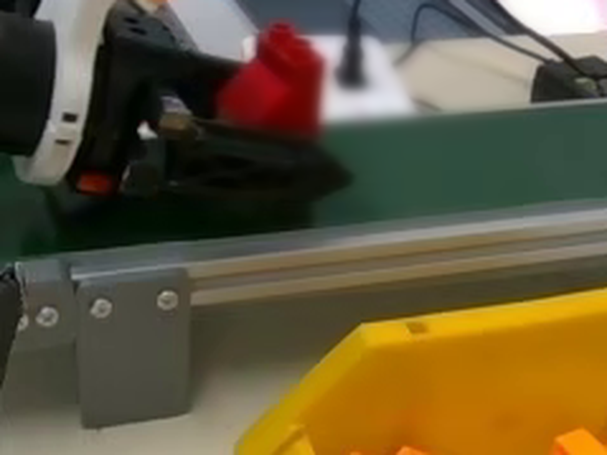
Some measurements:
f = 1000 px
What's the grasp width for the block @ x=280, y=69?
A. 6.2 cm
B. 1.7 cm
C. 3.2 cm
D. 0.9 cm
C
